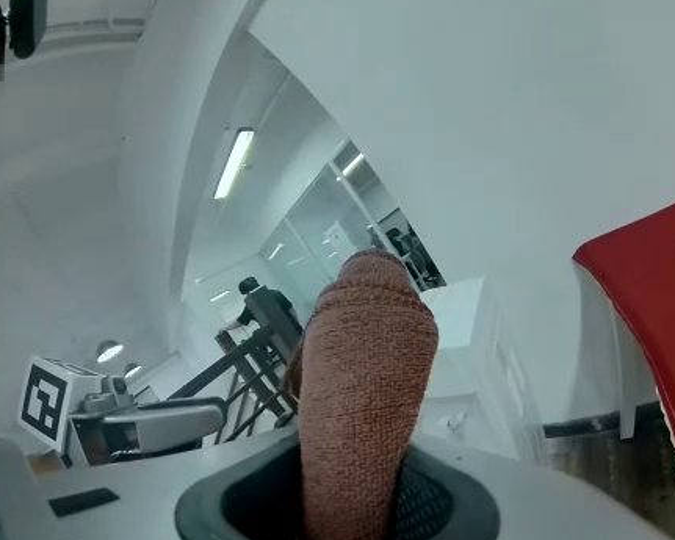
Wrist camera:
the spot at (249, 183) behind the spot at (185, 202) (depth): 2.11 meters.
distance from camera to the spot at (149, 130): 1.32 meters.
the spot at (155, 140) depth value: 1.33 meters.
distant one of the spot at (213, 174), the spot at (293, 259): The spot at (293, 259).
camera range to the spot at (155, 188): 1.61 meters.
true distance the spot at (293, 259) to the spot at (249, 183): 1.46 meters.
